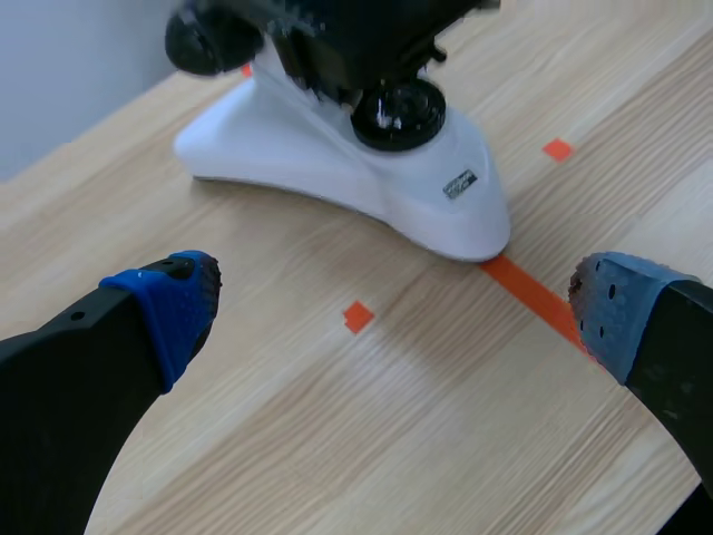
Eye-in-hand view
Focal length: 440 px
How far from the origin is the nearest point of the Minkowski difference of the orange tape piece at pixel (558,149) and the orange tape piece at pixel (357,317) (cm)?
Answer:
About 20 centimetres.
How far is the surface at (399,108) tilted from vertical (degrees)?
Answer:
About 76 degrees.
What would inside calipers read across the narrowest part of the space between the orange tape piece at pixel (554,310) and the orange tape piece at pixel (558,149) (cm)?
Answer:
About 10 centimetres.
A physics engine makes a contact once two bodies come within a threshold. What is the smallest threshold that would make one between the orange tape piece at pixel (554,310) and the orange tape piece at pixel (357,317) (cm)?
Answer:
About 9 centimetres.
